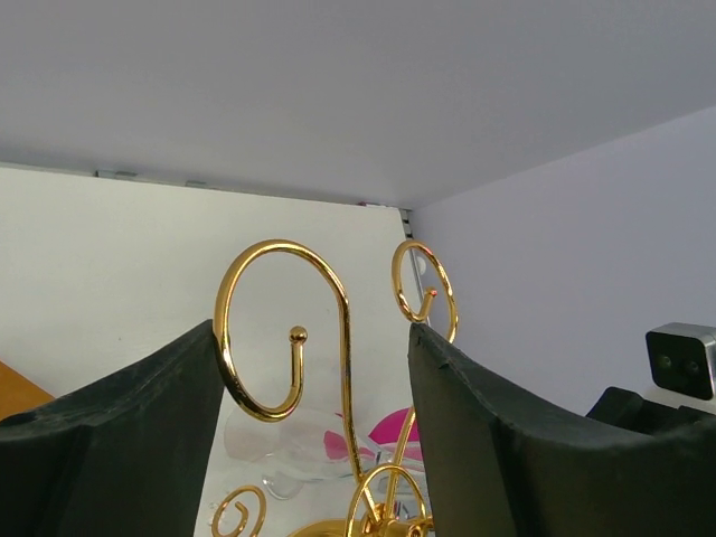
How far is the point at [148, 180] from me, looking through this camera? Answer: I'd say 531 millimetres.
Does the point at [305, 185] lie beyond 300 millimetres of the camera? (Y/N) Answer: Y
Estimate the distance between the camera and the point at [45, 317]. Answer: Looks like 397 millimetres.
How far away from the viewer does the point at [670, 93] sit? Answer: Approximately 647 millimetres.
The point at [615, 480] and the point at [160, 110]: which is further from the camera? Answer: The point at [160, 110] sits farther back.
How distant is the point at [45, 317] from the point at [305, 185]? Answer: About 380 millimetres, straight-line.
